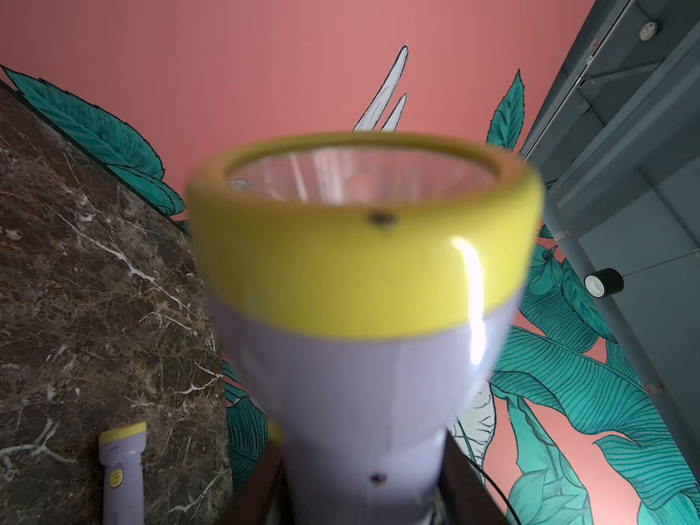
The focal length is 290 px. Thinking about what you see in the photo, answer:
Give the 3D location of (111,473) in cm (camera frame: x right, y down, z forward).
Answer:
(-26.7, 22.2, 34.7)

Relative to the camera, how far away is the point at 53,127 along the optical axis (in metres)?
0.428

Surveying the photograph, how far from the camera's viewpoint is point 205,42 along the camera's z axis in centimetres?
41.6

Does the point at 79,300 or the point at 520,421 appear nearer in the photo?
the point at 79,300

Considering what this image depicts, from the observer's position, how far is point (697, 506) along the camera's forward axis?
58.8 centimetres

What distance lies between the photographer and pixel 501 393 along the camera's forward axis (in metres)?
0.700

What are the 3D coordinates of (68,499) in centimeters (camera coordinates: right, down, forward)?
(-28.9, 22.9, 32.0)

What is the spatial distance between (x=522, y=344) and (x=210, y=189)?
84.5 centimetres

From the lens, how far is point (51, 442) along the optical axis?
1.040 ft

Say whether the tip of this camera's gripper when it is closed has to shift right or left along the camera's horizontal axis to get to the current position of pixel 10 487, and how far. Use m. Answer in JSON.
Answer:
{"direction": "left", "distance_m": 0.303}

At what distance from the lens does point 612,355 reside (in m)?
0.699

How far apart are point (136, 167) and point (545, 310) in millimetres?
969

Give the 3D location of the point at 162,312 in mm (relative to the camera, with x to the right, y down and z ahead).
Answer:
(-336, 83, 546)

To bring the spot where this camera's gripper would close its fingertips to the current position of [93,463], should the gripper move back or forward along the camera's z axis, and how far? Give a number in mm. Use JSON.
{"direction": "forward", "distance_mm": 258}

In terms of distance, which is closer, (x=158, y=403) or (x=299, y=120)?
(x=158, y=403)

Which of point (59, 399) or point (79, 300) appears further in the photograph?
point (79, 300)

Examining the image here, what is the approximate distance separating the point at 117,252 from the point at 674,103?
9.037ft

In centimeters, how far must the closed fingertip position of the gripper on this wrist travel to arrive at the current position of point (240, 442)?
76.3

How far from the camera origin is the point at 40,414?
31.3 cm

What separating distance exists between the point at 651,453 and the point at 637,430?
43mm

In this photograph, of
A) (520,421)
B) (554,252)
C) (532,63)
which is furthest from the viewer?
(554,252)

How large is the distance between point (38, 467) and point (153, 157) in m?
0.448

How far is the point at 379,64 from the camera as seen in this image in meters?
0.523

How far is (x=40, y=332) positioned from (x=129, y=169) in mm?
330

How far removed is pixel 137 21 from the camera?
14.74 inches

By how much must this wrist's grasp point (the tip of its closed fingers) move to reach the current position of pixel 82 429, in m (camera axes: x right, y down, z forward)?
(-0.308, 0.131, 0.255)

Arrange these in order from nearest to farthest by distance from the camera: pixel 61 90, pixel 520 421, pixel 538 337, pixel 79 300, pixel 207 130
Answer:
1. pixel 79 300
2. pixel 61 90
3. pixel 207 130
4. pixel 520 421
5. pixel 538 337
